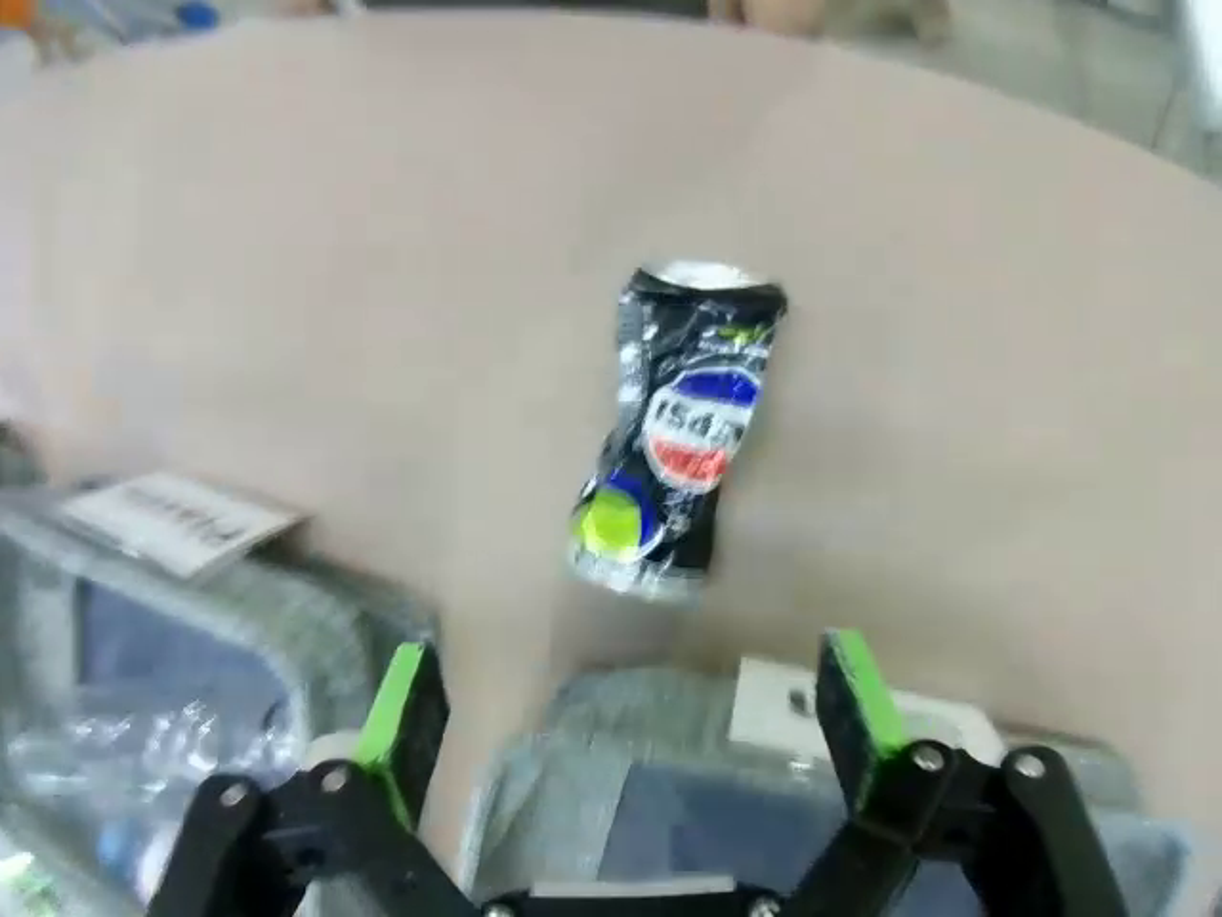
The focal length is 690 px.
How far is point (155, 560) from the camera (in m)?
0.251
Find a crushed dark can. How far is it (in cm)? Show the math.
Position in the image: (697, 319)
Edges: (617, 591), (714, 265)
Span in the image = √((714 - 617)² + (591 - 265)²) = 340 px
Physical span ≈ 13.0 cm
Distance = focal length · physical span / span in the image = 690 · 13.0 / 340 = 26.4 cm
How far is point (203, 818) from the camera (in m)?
0.088
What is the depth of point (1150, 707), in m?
0.246
